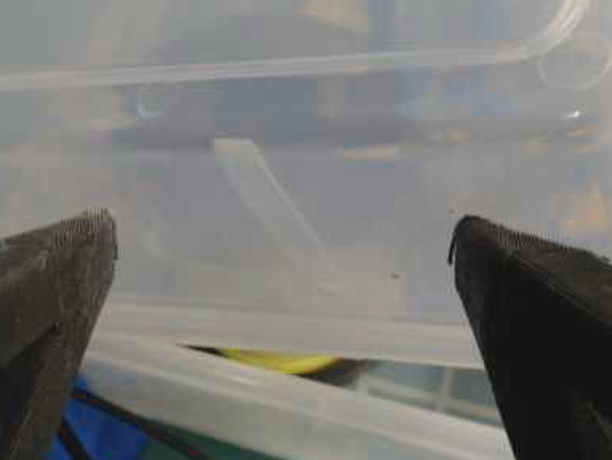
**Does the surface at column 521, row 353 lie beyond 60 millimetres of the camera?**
yes

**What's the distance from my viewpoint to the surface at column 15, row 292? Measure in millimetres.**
approximately 120 millimetres

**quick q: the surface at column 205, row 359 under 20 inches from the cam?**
yes

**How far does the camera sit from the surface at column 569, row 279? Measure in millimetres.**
approximately 121 millimetres

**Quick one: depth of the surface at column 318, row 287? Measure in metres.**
approximately 0.274 metres

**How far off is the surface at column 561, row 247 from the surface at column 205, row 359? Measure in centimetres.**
approximately 15.9 centimetres

